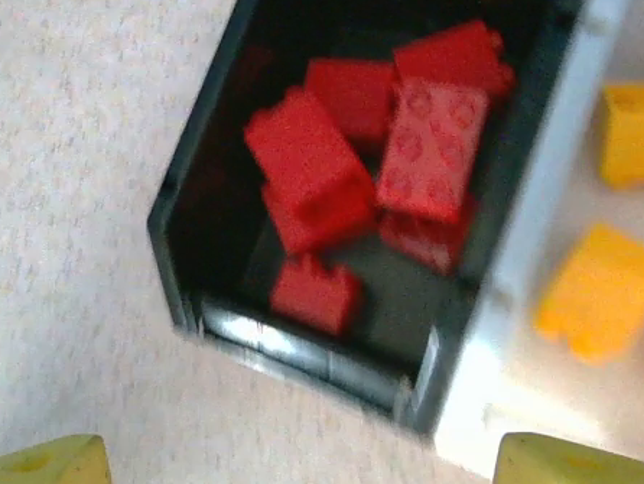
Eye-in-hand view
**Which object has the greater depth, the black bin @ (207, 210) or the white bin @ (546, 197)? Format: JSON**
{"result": "black bin"}

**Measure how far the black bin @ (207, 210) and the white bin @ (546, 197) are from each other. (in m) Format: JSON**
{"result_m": 0.126}

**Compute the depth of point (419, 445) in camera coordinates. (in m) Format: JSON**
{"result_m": 0.242}

